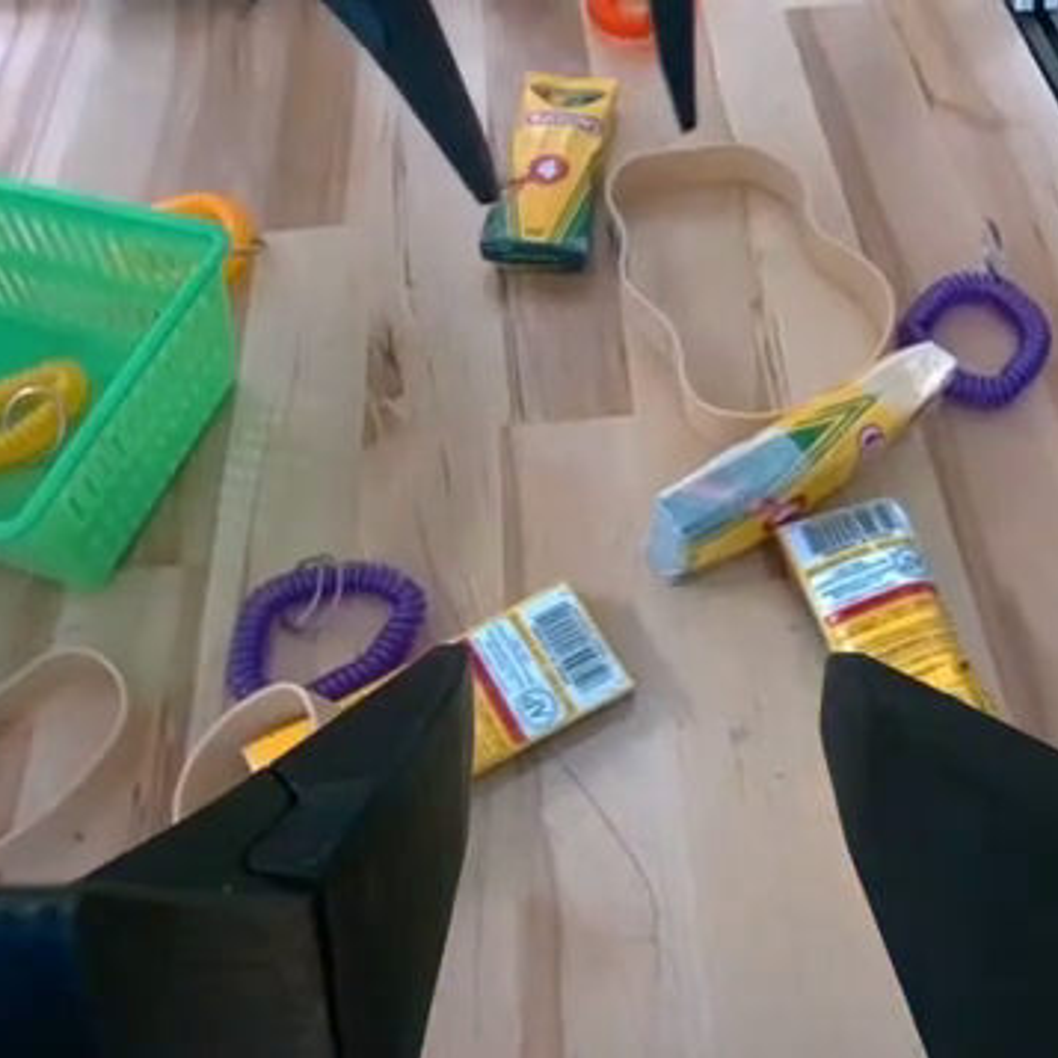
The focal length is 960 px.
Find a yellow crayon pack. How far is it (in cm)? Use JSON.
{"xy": [537, 232], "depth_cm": 33.2}
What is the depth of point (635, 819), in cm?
24.4
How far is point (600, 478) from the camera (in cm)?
29.9
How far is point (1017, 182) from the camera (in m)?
0.358
